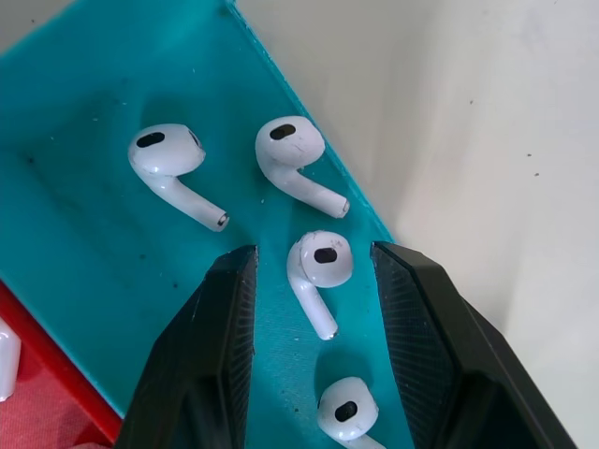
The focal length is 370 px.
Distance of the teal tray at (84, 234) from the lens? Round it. 11 centimetres
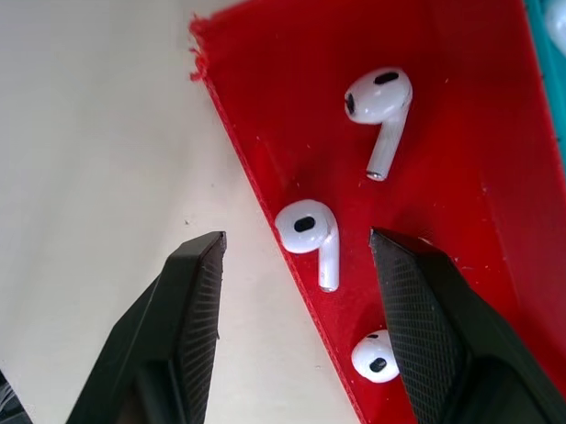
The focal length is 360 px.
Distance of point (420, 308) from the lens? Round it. 7 centimetres
